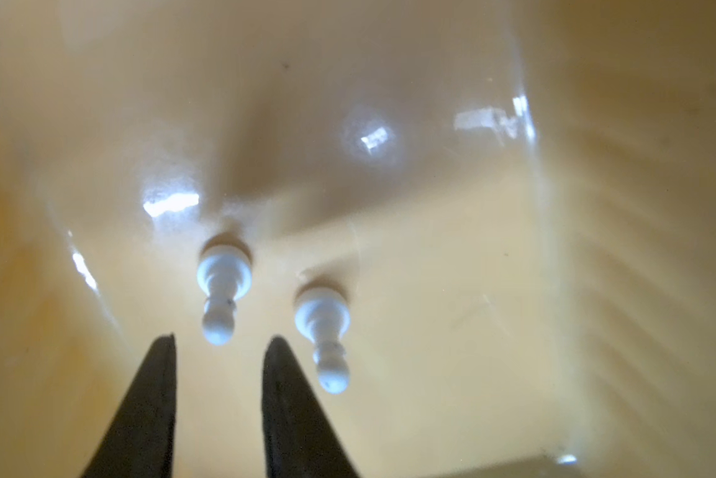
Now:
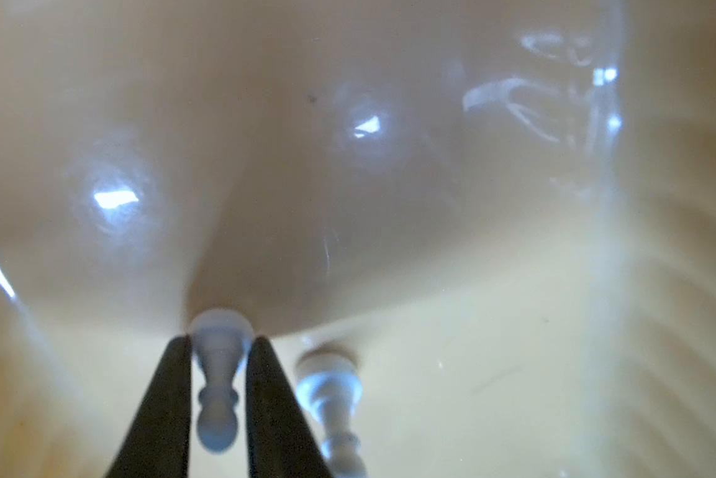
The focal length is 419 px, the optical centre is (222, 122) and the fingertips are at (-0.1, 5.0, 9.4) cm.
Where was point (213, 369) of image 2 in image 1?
[220, 285]
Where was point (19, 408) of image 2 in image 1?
[69, 329]
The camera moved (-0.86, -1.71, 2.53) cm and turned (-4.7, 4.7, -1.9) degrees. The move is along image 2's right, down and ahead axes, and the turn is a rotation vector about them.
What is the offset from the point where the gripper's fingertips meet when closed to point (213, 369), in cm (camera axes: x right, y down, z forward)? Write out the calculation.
Match in image 1: (220, 285)
Lens distortion: small
Without the rotation = (220, 285) rotated by (4.7, -4.7, 1.9) degrees = (181, 246)
Parallax in y = 246 − 369 = -123 px
Pixels from centre = 246 − 122 = 124 px
Depth = (focal length × move down − pixels from centre × move ahead) ÷ parallax = (419 × (-1.71) − 124 × 2.53) ÷ (-123) = (-716.49 − 313.72) ÷ (-123) = -1030.21 ÷ (-123) = 8.4 cm
Right of the camera ≈ -0.2 cm
Down from the camera ≈ 4.6 cm
Offset = (right, down, depth) − fingertips = (-0.2, 4.6, 8.4) − (-0.1, 5.0, 9.4) = (-0.1, -0.4, -1.0) cm
If I closed now, would that point be between the fingertips? yes
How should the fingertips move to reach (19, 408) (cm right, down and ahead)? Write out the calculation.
Match in image 1: (69, 329)
Lens distortion: small
Without the rotation = (69, 329) rotated by (4.7, -4.7, 1.9) degrees = (29, 288)
Parallax in y = 288 − 408 = -120 px
Pixels from centre = 288 − 122 = 166 px
Depth = (focal length × move down − pixels from centre × move ahead) ÷ parallax = (419 × (-1.71) − 166 × 2.53) ÷ (-120) = (-716.49 − 419.98) ÷ (-120) = -1136.47 ÷ (-120) = 9.5 cm
Right of the camera ≈ -4.6 cm
Down from the camera ≈ 6.1 cm
Offset = (right, down, depth) − fingertips = (-4.6, 6.1, 9.5) − (-0.1, 5.0, 9.4) = (-4.5, 1.1, 0.1) cm
If I closed now, would that point be between the fingertips? maybe
